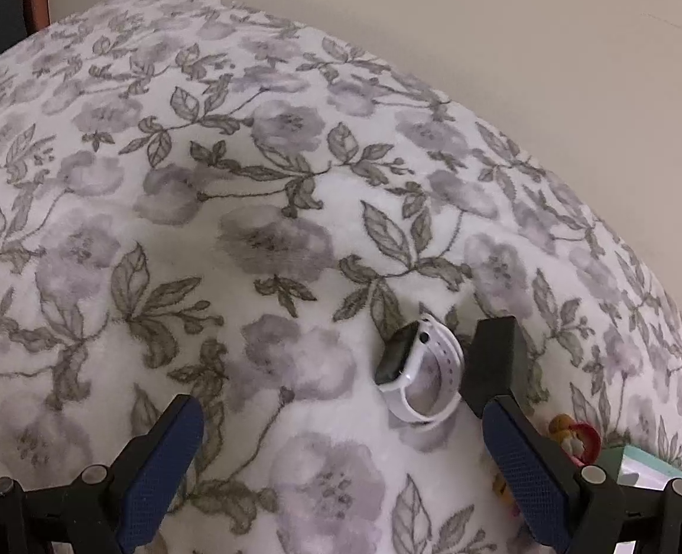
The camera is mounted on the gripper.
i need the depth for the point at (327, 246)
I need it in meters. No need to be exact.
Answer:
0.23
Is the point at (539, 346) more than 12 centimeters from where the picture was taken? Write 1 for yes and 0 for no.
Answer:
1
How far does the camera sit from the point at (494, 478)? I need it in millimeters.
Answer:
184
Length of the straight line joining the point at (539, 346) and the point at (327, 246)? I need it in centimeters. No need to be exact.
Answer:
17
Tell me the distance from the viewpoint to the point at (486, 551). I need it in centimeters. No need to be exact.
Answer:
16
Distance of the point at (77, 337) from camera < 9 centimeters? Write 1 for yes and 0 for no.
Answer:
0
